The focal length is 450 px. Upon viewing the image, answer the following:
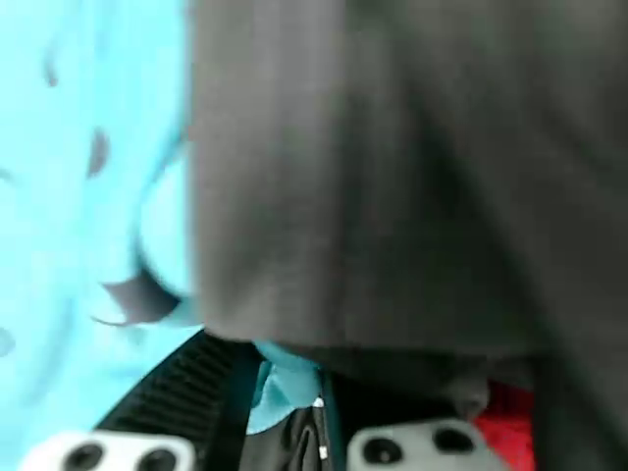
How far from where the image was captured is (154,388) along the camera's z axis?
89 mm

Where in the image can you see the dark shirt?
(392, 176)

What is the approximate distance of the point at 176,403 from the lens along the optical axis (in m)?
0.086

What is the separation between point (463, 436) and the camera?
7.6 cm

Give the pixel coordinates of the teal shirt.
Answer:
(88,197)

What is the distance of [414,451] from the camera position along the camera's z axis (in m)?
0.073

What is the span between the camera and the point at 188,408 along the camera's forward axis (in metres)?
0.084

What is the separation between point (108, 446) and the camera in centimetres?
7.2

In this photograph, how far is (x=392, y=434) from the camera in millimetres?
76
